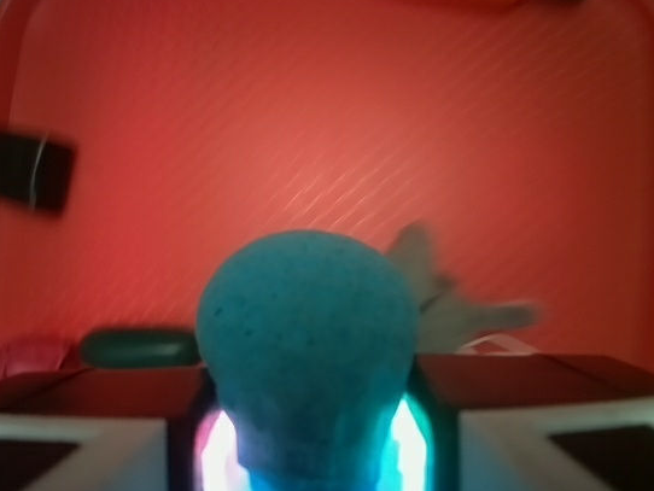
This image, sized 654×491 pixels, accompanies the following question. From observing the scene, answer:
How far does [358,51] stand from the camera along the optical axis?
22.3 cm

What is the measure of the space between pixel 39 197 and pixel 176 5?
5.54 inches

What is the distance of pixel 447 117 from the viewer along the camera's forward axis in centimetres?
22.2

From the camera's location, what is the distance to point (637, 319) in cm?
21.8

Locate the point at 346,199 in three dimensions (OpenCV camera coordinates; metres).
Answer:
(0.011, -0.025, 0.223)

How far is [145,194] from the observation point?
0.730 ft

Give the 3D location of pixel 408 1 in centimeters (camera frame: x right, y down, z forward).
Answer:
(4.7, -13.8, 22.3)

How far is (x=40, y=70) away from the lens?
0.229 meters

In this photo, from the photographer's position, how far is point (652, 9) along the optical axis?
21.6 cm

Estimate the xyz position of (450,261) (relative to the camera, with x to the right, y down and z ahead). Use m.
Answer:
(0.067, 0.009, 0.221)

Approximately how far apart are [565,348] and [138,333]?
0.233 meters

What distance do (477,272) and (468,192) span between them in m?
0.044

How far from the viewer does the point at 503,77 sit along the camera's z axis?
222mm

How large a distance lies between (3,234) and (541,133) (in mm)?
324

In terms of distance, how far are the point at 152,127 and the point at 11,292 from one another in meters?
0.136

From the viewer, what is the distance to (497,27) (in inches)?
8.77

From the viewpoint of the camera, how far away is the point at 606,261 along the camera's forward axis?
22.0 centimetres

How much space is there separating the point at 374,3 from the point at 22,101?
0.225 metres
